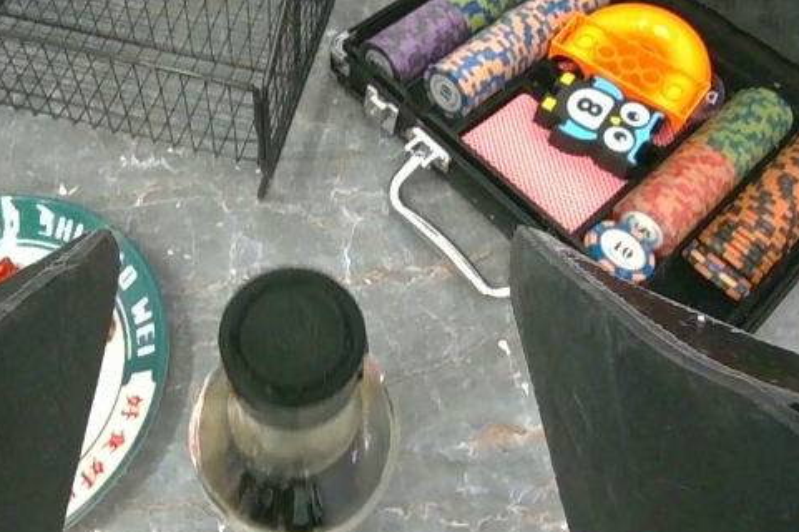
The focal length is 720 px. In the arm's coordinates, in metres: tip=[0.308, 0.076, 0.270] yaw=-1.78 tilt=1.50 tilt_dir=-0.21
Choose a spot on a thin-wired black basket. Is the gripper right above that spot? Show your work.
Thin-wired black basket: at (173, 9)
Spot straight below the gripper: (312, 267)
Offset right in the picture: about -0.105 m
Offset up in the picture: about 0.336 m
Picture right, in the arm's axes = (cos(yaw), sin(yaw)) = (cos(-1.78), sin(-1.78)) = (-0.208, -0.978)
Picture up, in the arm's axes = (-sin(yaw), cos(yaw)) = (0.978, -0.208)
Move = offset right * picture right + offset up * picture up = -0.105 * (-0.208, -0.978) + 0.336 * (0.978, -0.208) = (0.350, 0.033) m
New position = tip + move = (0.308, 0.076) + (0.350, 0.033) = (0.658, 0.109) m
Length of the move = sqrt(0.350^2 + 0.033^2) = 0.352 m
Lined up (within 0.02 m)? 0.352 >= 0.02, so no
